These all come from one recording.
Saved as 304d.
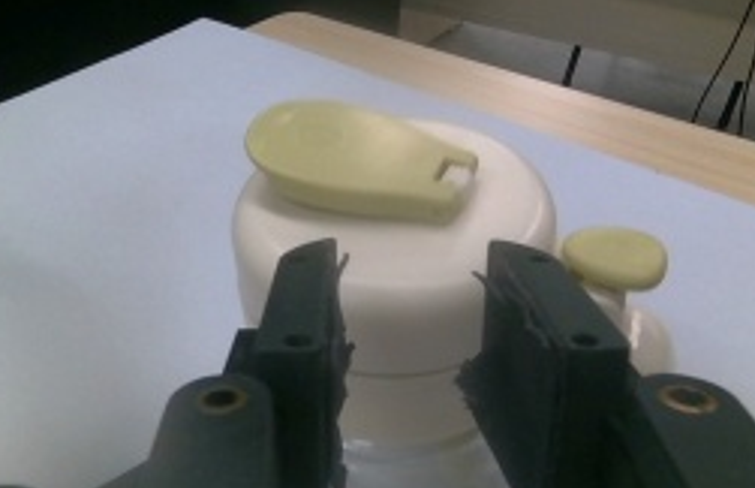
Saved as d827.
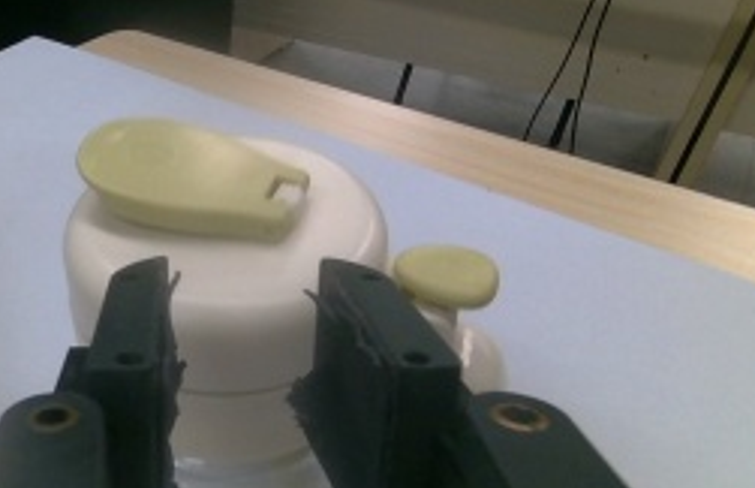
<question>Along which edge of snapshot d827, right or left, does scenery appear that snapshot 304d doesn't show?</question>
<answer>right</answer>
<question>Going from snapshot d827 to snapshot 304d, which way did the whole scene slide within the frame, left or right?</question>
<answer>right</answer>
